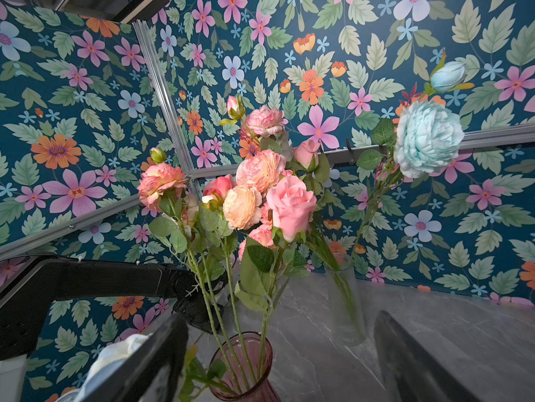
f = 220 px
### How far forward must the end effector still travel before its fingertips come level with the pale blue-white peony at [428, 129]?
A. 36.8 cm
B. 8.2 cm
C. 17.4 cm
C. 17.4 cm

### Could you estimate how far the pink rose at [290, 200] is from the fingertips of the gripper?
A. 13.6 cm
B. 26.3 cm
A. 13.6 cm

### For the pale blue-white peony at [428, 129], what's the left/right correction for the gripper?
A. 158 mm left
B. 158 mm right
B. 158 mm right

